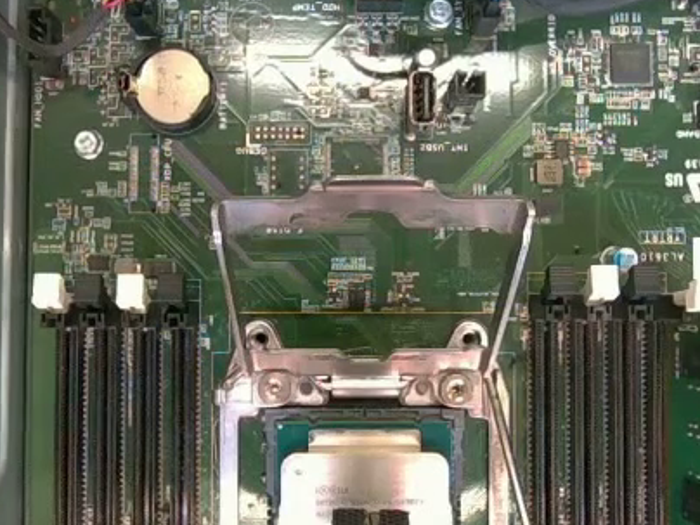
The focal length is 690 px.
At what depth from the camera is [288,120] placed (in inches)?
7.31

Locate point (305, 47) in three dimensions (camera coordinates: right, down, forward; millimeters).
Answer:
(-12, -58, 187)

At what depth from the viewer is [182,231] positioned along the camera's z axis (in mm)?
183

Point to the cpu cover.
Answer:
[371, 207]

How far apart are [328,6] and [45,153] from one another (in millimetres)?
86

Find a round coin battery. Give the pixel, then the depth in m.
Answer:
[174,87], 0.179 m

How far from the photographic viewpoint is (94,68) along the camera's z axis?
185 mm

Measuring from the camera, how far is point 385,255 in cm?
18.4

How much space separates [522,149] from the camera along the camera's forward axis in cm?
18.6

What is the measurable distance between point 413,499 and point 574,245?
0.259 ft

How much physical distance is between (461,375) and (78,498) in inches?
4.13

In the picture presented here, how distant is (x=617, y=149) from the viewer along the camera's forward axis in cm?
18.7

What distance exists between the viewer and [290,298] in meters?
0.183

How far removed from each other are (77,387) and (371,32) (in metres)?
0.123

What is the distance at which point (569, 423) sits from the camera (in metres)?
0.180

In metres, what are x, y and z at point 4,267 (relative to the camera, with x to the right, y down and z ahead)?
(-0.089, 0.001, 0.175)
